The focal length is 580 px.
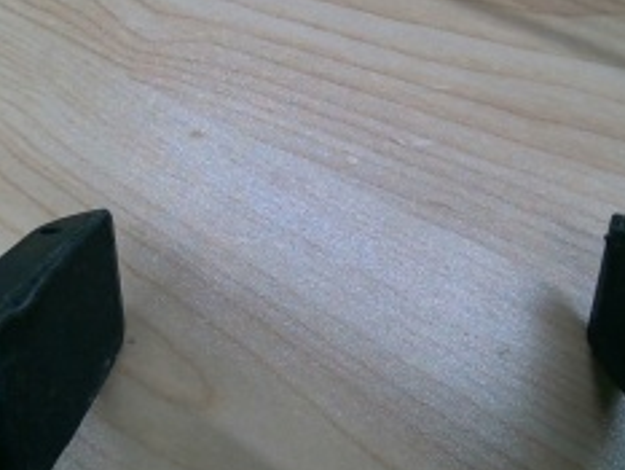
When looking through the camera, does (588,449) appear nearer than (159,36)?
Yes

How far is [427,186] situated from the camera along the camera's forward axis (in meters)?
0.11

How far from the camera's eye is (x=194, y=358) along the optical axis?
0.10 meters

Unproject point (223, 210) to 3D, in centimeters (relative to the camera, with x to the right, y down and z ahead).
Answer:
(-1.7, -0.5, 11.1)

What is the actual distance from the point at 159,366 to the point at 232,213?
0.03 meters

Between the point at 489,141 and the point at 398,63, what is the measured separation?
27 mm

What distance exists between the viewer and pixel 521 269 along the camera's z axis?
10.7 cm

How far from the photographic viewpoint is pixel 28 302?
0.06 meters

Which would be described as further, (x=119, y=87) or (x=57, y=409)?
(x=119, y=87)

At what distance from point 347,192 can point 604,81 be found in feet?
0.21

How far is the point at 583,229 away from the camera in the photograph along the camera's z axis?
4.36 inches

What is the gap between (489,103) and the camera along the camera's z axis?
4.85 inches

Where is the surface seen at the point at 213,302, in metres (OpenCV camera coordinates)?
(-0.018, 0.012, 0.103)

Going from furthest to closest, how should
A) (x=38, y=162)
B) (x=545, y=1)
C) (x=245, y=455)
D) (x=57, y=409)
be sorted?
(x=545, y=1) → (x=38, y=162) → (x=245, y=455) → (x=57, y=409)

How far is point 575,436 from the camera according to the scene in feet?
0.31

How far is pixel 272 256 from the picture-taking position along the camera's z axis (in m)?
0.11

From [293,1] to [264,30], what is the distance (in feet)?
0.04

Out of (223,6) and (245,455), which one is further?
(223,6)

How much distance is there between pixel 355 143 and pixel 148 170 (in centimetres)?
4.2

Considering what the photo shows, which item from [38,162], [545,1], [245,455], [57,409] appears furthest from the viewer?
[545,1]

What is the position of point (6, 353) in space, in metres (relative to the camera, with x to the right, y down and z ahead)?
(-0.032, 0.012, 0.060)

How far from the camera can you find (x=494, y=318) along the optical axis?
10.3 centimetres
